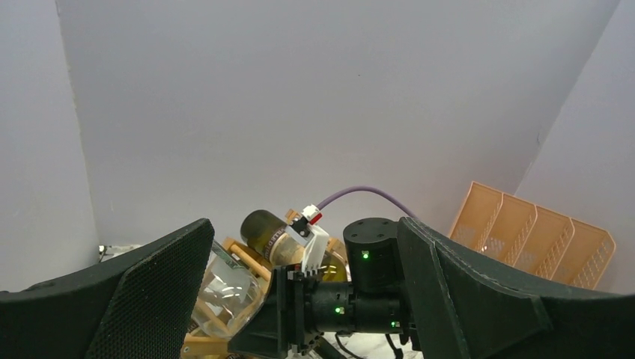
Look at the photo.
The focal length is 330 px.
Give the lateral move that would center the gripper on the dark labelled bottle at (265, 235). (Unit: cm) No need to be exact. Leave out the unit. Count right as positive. -9
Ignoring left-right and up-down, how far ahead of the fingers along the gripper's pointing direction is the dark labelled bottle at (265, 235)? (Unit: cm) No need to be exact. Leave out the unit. 21
